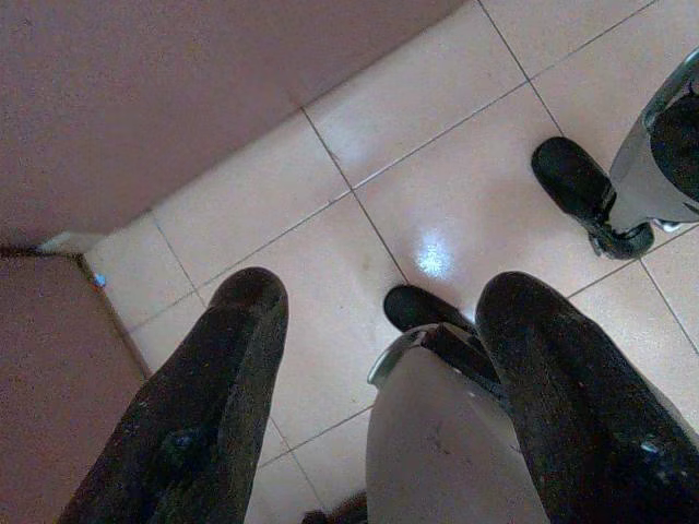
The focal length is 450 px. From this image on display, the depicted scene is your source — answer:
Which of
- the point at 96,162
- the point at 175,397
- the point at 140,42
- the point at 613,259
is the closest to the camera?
the point at 175,397

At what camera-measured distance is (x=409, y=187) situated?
0.642 m

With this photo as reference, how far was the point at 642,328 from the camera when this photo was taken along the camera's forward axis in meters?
0.622

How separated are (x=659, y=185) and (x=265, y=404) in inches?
13.15

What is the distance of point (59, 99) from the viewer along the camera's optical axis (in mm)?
348

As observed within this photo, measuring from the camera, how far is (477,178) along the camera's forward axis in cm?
62.8

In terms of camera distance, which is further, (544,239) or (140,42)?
(544,239)

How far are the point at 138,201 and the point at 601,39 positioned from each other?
2.210ft

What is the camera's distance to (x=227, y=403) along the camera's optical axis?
63 mm

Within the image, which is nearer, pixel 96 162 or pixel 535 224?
pixel 96 162

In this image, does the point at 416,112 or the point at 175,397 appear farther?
the point at 416,112

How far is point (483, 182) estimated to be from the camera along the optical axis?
0.628m

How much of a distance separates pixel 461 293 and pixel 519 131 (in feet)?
0.792

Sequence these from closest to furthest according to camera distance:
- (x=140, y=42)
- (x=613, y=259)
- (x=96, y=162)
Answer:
(x=140, y=42), (x=96, y=162), (x=613, y=259)

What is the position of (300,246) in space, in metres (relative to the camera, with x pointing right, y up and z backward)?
(-0.077, 0.018, -0.658)

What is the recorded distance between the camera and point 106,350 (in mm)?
623

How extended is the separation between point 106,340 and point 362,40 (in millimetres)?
541

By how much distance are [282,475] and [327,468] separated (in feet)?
0.242

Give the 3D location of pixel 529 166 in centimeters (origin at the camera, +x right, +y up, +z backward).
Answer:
(24.8, 12.9, -62.1)

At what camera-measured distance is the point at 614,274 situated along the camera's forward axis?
62.3 cm

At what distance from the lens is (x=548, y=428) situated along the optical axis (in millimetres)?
72

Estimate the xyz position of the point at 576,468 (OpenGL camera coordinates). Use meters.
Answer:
(0.033, -0.031, -0.065)

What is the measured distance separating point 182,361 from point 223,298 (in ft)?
0.067
